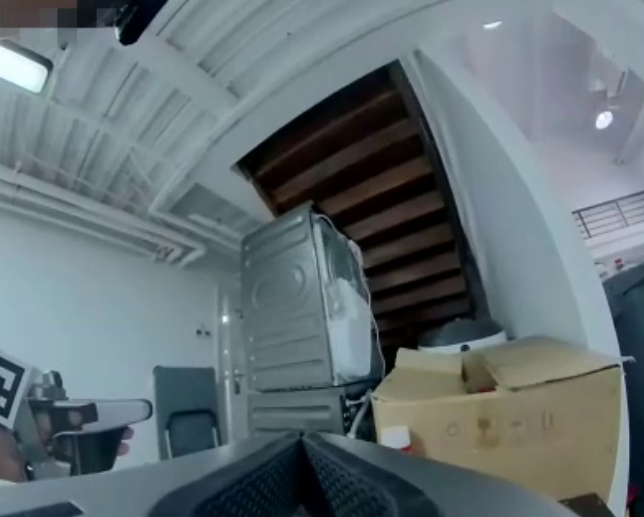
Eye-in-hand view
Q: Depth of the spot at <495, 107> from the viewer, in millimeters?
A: The camera is 814 millimeters from the spot at <495, 107>.
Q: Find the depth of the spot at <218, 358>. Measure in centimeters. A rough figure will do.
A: 237 centimeters.
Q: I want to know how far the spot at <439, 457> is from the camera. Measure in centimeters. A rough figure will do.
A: It's roughly 37 centimeters from the lens.
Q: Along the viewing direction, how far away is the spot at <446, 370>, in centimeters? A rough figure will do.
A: Depth: 83 centimeters.
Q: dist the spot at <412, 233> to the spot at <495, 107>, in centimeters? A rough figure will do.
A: Approximately 126 centimeters.
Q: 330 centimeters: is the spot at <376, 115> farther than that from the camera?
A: No.
